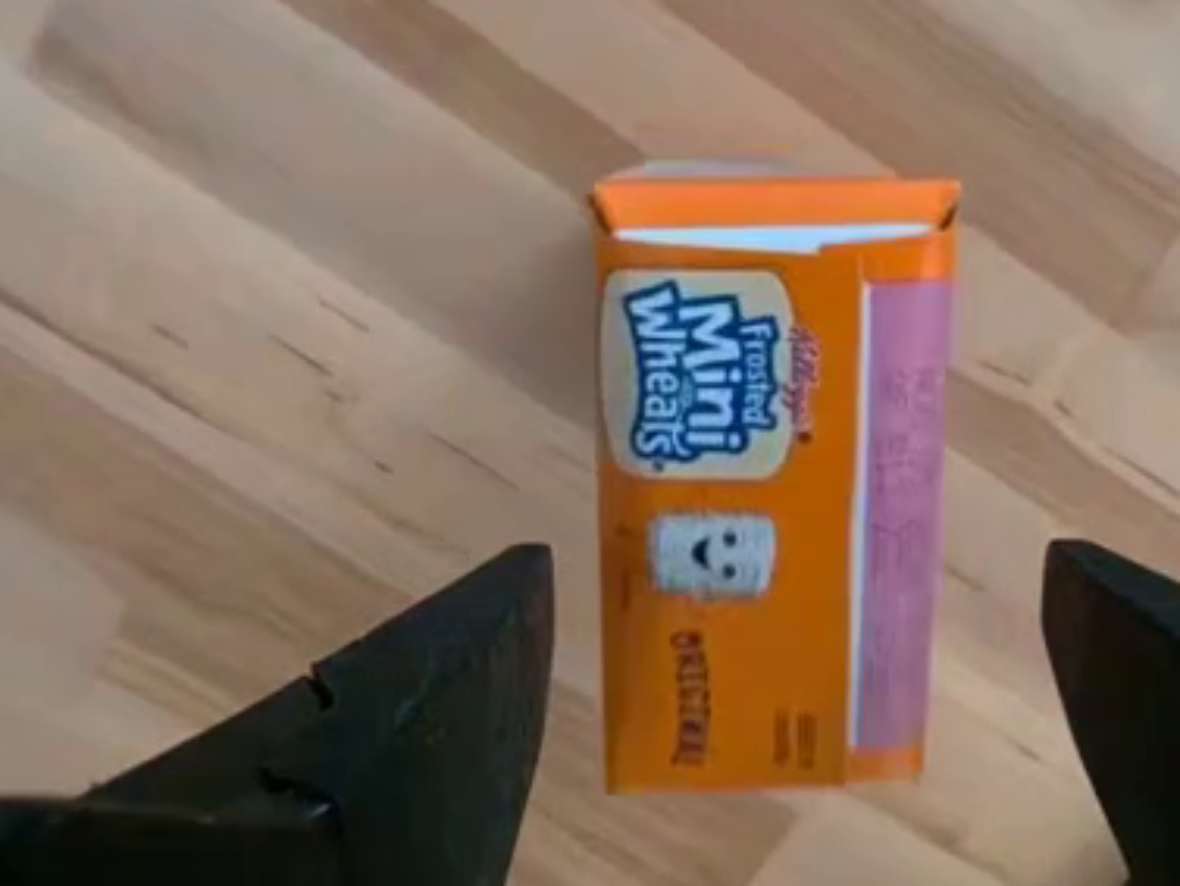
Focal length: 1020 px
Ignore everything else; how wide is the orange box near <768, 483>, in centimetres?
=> 3.9 cm
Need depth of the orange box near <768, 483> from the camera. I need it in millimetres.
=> 112 mm
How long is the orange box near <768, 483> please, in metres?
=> 0.071 m
